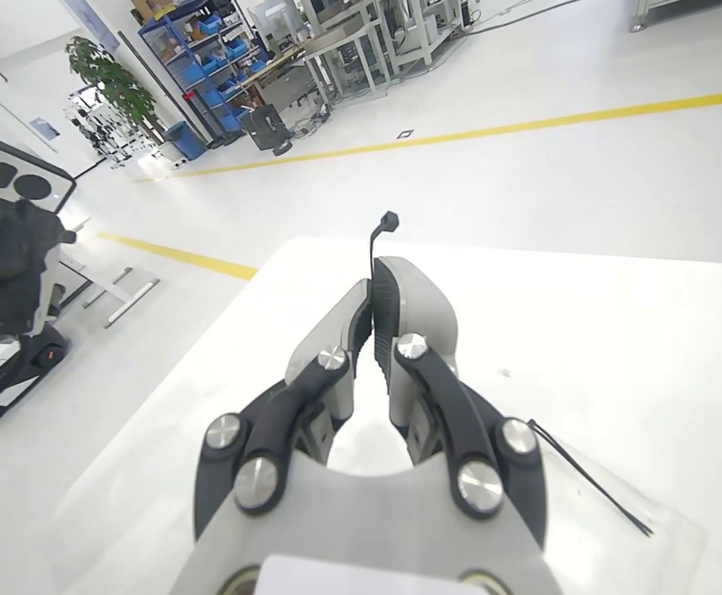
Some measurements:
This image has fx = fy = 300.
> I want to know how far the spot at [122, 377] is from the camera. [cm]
It's roughly 185.4 centimetres from the lens.
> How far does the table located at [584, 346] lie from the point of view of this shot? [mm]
I'd estimate 296 millimetres.
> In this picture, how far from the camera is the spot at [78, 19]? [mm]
The spot at [78, 19] sits about 3907 millimetres away.
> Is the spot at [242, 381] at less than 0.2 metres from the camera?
no
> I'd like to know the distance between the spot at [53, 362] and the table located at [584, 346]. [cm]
Estimated: 312.8 centimetres.
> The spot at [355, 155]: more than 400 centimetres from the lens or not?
no
